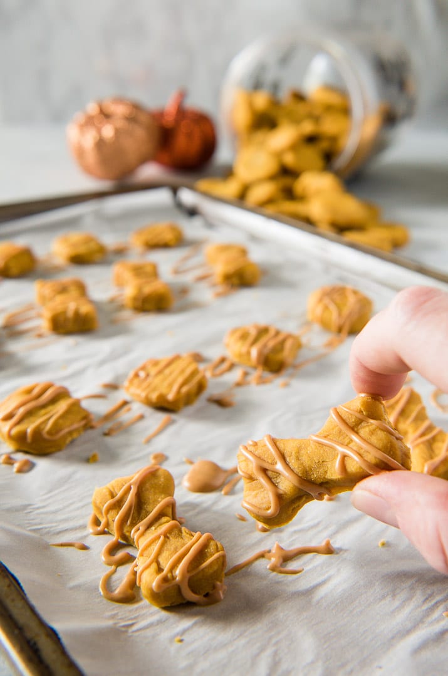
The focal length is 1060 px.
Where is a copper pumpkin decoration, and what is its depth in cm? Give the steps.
Pixel: (113, 138)
Endpoints: (69, 146), (158, 129)
Span in the image = sqrt((158 - 69)**2 + (146 - 129)**2) = 91 px
Physical span ~ 6.2 cm
Depth = focal length * physical span / span in the image = 1060 * 6.2 / 91 = 72.2 cm
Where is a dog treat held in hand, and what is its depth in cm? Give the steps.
Pixel: (319, 461)
Endpoints: (244, 495), (393, 428)
Span in the image = sqrt((393 - 244)**2 + (495 - 428)**2) = 163 px
Physical span ~ 5.7 cm
Depth = focal length * physical span / span in the image = 1060 * 5.7 / 163 = 37.1 cm
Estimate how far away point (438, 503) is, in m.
0.339
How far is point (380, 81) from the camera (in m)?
0.718
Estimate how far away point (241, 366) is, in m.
0.510
